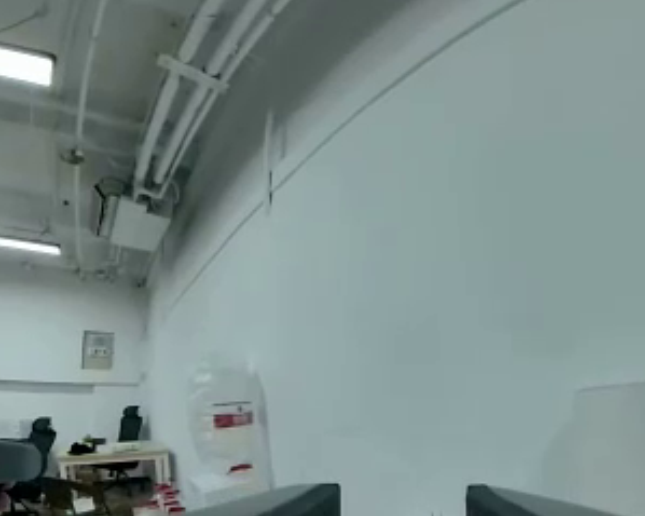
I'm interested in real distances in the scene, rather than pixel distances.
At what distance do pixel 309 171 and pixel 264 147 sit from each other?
646mm

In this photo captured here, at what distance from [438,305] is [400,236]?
253mm

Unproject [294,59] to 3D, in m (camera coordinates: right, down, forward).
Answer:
(-0.221, -1.261, 2.035)

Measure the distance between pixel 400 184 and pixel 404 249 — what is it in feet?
0.705

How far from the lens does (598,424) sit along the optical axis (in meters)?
0.290

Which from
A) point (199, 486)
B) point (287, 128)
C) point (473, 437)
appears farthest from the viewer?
point (287, 128)

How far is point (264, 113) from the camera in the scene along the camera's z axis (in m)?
2.184

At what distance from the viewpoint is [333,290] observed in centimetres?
111.8

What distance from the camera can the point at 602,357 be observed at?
41.2cm

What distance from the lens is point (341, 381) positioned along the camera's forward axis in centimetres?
97.7

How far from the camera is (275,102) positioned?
6.843 feet

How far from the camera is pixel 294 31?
2.185m

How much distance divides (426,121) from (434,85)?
141 millimetres

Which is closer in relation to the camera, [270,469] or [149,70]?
[270,469]

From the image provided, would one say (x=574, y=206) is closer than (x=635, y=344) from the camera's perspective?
No

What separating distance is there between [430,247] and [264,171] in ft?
4.242

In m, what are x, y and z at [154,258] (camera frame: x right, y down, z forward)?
(-2.521, -0.061, 4.901)

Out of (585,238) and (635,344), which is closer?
(635,344)

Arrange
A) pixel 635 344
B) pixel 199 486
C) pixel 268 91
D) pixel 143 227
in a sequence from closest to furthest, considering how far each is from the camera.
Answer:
pixel 635 344 < pixel 199 486 < pixel 268 91 < pixel 143 227

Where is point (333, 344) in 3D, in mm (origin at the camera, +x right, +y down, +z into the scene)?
(29, 281, 1052)

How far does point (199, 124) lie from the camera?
2.170 metres

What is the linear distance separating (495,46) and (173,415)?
3485 mm

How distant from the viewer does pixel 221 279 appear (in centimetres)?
211.8
